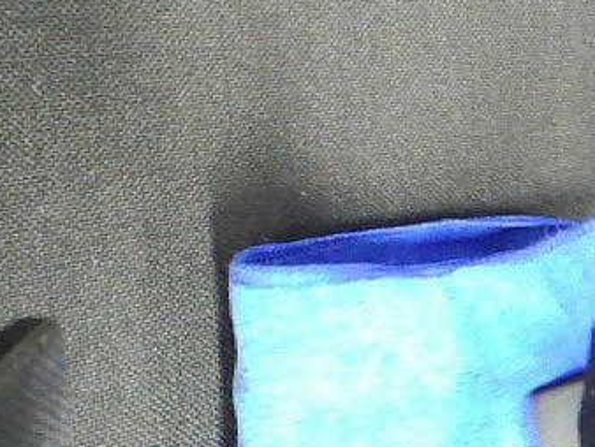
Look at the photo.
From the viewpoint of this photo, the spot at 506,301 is 0.309 m away.
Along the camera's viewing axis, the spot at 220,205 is 0.275 m out.
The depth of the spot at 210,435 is 0.282 m.
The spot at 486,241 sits 0.312 m from the camera.
